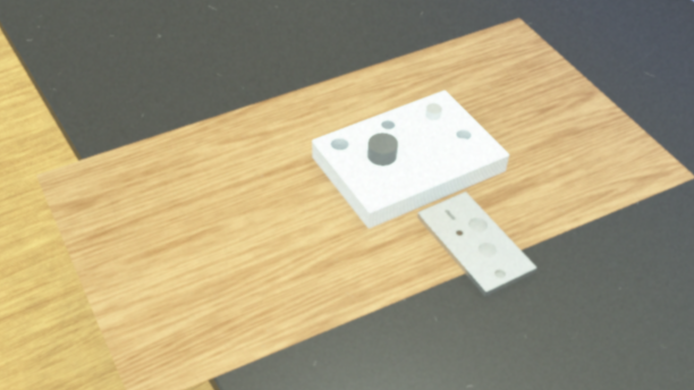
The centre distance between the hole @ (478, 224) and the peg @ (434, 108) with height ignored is 153 millimeters.
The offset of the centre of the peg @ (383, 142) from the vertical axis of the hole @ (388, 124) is 50 millimeters.
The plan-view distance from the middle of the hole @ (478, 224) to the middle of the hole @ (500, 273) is 66 millimeters.
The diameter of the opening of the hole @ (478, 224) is 20 millimeters.
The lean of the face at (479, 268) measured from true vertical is 90°.
